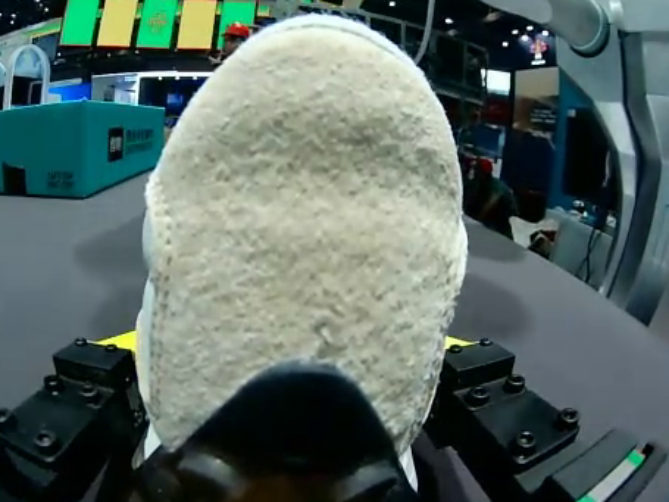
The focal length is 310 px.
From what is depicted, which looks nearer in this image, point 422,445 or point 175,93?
point 422,445

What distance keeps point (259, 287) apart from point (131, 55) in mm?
5546

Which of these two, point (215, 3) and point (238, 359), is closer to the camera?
point (238, 359)

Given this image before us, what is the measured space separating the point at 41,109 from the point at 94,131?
0.321ft

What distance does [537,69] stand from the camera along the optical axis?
2756 mm

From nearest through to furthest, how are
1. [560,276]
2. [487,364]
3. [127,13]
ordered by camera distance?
1. [487,364]
2. [560,276]
3. [127,13]

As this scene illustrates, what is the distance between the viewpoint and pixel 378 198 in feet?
0.183

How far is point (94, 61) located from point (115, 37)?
53.2 cm

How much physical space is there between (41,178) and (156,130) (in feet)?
1.076

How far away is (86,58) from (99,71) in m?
0.433

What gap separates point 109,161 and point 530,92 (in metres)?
4.165

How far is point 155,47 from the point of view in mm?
3526

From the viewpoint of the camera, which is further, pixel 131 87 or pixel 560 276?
pixel 131 87

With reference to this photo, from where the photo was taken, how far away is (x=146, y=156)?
53.8 cm

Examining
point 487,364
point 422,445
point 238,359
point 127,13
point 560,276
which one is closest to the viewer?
point 238,359

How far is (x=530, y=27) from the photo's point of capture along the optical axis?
8.929 feet

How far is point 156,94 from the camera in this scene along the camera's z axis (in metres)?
3.655

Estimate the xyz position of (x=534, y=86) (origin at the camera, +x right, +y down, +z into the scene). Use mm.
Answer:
(2533, -1883, 2833)

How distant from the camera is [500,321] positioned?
200mm

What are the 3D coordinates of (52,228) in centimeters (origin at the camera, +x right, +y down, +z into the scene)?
(-28.7, -1.3, 22.1)

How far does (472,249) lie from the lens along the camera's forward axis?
0.353 meters

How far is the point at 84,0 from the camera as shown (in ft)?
8.552

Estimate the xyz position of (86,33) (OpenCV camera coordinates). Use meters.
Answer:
(-4.112, -3.589, 2.965)
